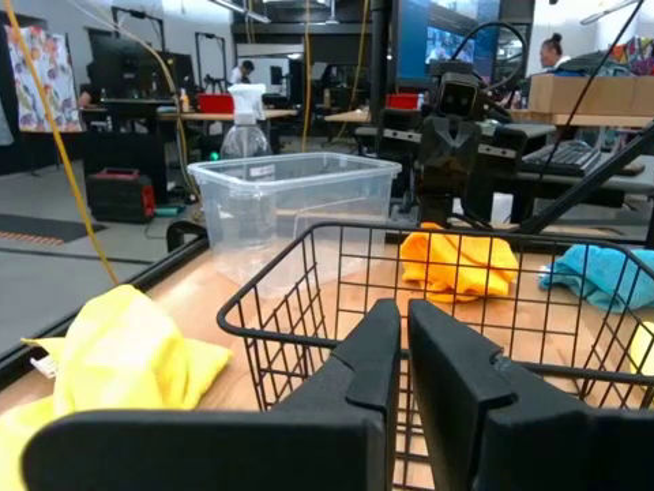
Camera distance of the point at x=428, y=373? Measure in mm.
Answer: Estimated at 85 mm.
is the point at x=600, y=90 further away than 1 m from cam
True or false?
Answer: True.
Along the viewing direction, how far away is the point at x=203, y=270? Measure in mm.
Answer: 649 mm.
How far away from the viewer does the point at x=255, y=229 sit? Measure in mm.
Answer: Roughly 523 mm from the viewpoint.
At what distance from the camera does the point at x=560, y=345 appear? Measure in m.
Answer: Roughly 0.45 m.
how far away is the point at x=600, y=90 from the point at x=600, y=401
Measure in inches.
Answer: They're about 89 in apart.
